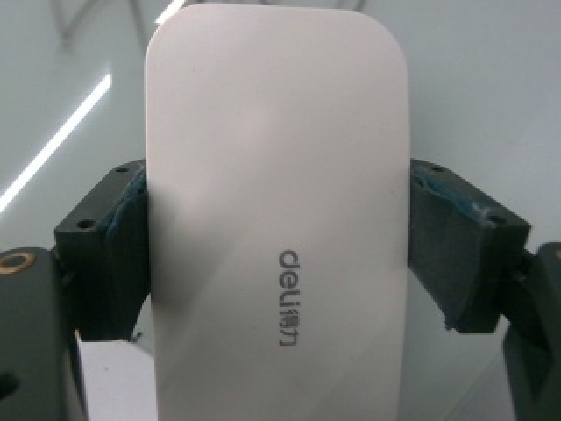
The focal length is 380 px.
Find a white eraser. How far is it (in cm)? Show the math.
Pixel: (279, 120)
Opposite edges: (149, 213), (407, 213)
Size in pixels = 407 - 149 = 258 px
Actual size ≈ 6.6 cm
Distance = focal length · actual size / size in pixels = 380 · 6.6 / 258 = 9.7 cm
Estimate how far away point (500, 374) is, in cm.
13.3
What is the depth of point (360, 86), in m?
0.096
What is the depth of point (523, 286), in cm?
7.0
